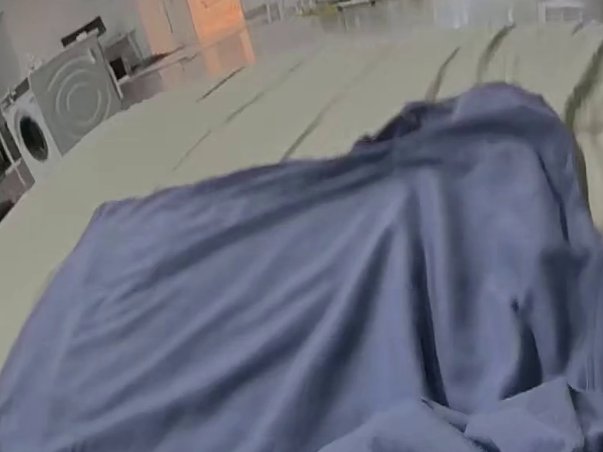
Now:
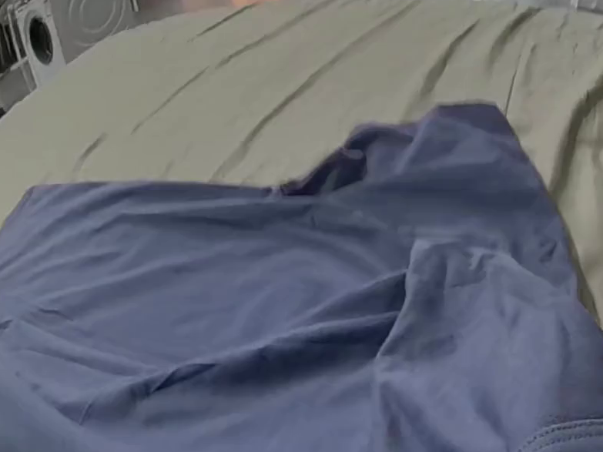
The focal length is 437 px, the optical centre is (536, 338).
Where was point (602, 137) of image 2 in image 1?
[596, 123]
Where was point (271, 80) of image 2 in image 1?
[275, 127]
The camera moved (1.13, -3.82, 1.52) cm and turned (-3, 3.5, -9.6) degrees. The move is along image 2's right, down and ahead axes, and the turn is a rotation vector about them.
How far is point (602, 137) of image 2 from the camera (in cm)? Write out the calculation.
Same point in image 1: (596, 123)
Lens distortion: too large to triangulate
Depth ≈ 42.4 cm
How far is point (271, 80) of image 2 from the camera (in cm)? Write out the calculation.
Same point in image 1: (275, 127)
Lens distortion: too large to triangulate
Depth ≈ 43.1 cm
